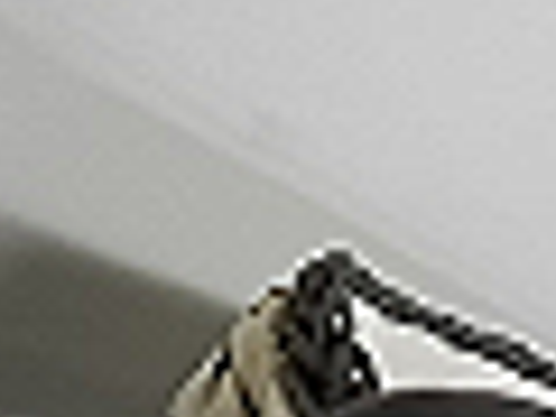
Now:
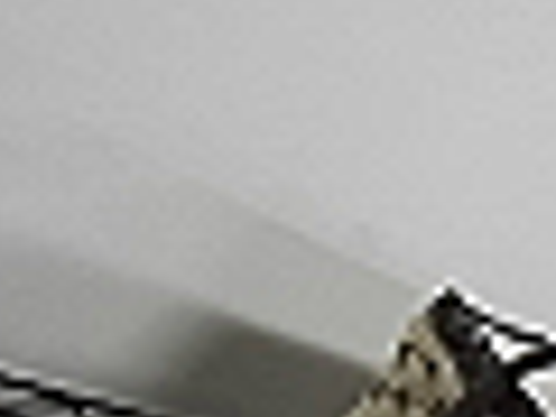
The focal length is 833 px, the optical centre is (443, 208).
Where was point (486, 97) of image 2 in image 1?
out of view
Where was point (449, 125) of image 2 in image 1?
out of view
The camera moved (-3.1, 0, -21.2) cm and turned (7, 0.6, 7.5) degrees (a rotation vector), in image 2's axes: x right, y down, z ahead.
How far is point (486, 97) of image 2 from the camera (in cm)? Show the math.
Same point in image 1: out of view, so can't triangulate
Estimated depth: about 55.1 cm
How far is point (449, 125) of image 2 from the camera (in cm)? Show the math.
Same point in image 1: out of view, so can't triangulate
Estimated depth: about 54.8 cm
